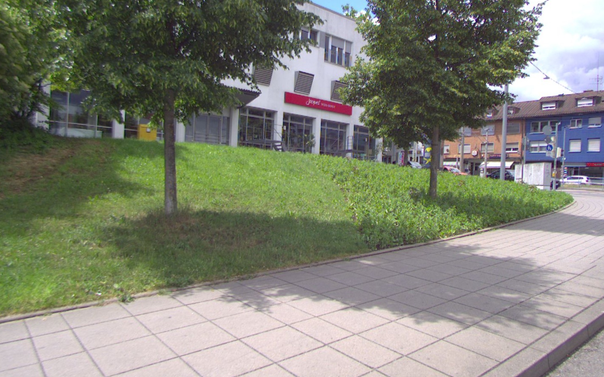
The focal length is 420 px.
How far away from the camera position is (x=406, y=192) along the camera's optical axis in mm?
12624

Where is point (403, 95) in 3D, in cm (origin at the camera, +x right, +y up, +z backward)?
(272, 239, -1125)

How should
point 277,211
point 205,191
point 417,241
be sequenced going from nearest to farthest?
point 417,241 < point 277,211 < point 205,191

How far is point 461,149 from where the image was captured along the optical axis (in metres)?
70.1

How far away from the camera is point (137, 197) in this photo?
30.3 feet

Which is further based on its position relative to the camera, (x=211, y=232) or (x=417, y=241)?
(x=417, y=241)

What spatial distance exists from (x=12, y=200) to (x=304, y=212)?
538cm

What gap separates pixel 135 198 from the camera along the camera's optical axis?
9173 millimetres

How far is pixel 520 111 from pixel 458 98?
2316 inches

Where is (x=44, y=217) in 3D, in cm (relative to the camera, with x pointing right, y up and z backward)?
(-414, -45, -687)

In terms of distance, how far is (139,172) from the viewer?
11675 millimetres

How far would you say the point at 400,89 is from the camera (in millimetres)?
11471

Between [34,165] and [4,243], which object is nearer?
[4,243]

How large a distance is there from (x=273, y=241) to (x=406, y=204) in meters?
5.03

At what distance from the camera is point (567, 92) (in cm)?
6275

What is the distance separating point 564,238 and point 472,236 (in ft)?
6.37

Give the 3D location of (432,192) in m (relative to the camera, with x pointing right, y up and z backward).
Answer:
(3.95, -0.12, -12.76)

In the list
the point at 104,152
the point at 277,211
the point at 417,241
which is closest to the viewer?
the point at 417,241

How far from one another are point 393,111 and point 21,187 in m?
8.79

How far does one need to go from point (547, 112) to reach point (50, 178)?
64651 millimetres

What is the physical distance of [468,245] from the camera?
24.9ft

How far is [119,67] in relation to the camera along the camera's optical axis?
18.3 feet

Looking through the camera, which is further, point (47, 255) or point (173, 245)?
point (173, 245)
